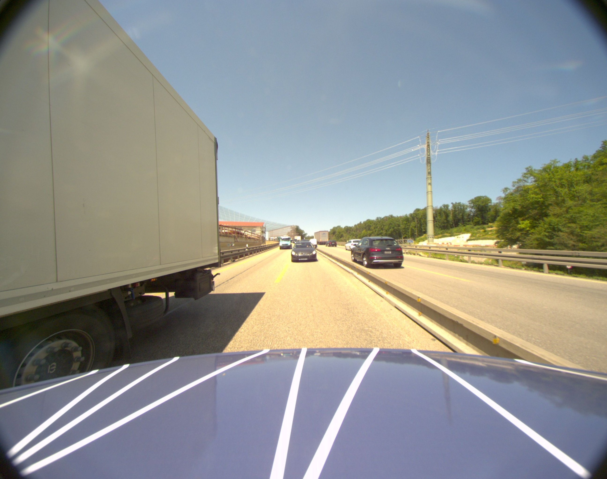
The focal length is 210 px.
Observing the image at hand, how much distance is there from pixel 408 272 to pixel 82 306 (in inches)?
408

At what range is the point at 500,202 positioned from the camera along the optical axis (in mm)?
58223

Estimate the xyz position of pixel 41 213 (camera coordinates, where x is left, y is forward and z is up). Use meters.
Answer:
(2.02, 1.64, 0.22)

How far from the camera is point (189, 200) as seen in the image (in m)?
3.78

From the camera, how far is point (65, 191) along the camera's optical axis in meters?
1.81

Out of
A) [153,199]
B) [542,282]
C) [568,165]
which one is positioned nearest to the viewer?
[153,199]

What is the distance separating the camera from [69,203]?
1836mm

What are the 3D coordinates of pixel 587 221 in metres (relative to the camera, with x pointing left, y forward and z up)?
(-43.32, 32.67, 3.16)

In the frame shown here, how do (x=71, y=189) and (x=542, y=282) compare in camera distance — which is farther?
(x=542, y=282)

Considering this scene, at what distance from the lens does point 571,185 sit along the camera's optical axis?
133ft

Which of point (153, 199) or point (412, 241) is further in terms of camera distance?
point (412, 241)

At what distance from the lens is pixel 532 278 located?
793 cm

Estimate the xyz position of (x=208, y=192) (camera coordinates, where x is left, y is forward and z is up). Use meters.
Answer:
(2.05, 4.53, 1.04)

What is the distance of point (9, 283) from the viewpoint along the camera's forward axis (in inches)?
56.9

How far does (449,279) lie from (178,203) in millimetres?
9224

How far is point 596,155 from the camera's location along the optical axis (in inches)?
1786

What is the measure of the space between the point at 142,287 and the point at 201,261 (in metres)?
1.52

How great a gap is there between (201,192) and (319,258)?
1498cm

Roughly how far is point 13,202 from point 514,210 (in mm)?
82020

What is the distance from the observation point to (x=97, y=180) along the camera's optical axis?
2100 mm

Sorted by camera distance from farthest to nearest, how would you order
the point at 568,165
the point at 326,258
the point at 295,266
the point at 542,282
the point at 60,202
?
the point at 568,165, the point at 326,258, the point at 295,266, the point at 542,282, the point at 60,202

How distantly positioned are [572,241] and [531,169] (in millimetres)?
26444

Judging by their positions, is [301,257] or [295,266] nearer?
[295,266]
